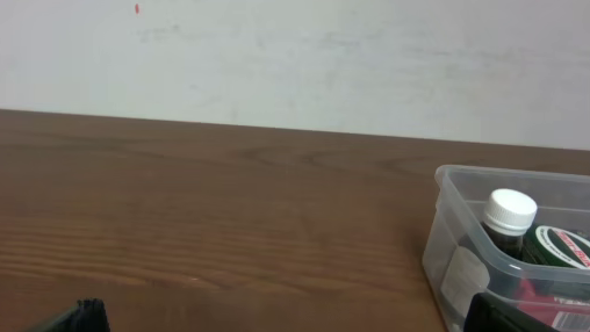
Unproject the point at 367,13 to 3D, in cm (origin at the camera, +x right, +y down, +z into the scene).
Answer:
(9.9, -21.0, 53.2)

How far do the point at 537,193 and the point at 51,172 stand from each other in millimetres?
519

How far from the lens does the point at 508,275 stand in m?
0.234

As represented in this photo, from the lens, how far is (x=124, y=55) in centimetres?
54.6

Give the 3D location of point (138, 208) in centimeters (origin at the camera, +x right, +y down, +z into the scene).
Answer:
(-16.9, 4.6, 39.7)

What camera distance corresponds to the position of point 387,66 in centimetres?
57.1

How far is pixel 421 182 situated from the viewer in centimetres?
50.8

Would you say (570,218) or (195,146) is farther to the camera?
(195,146)

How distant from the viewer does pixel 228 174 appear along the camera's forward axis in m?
0.478

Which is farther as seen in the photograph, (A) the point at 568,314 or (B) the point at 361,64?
(B) the point at 361,64

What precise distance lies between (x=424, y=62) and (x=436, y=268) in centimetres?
34.5

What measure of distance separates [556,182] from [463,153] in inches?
10.92

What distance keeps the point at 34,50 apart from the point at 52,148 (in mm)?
161

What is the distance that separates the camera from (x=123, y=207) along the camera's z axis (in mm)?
396

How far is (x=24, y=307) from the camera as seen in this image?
27.3 cm

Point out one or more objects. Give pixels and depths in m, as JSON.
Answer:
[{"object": "white cap", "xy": [509, 209], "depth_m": 0.256}]

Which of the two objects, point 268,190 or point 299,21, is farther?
point 299,21

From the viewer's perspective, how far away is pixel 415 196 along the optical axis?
1.561 ft
